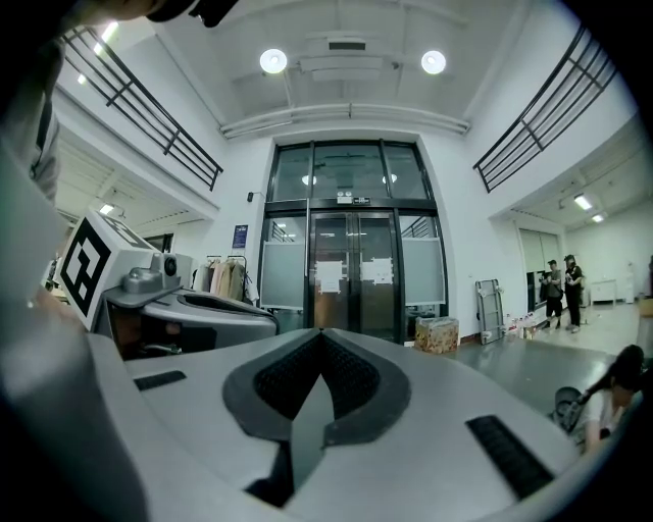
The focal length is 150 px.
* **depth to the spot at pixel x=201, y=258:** 273.0 cm.
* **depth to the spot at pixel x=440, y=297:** 249.4 cm.
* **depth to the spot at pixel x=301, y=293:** 278.9 cm.
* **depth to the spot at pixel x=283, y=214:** 311.6 cm.
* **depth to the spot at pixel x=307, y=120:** 297.9 cm.
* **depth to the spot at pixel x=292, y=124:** 316.2 cm.
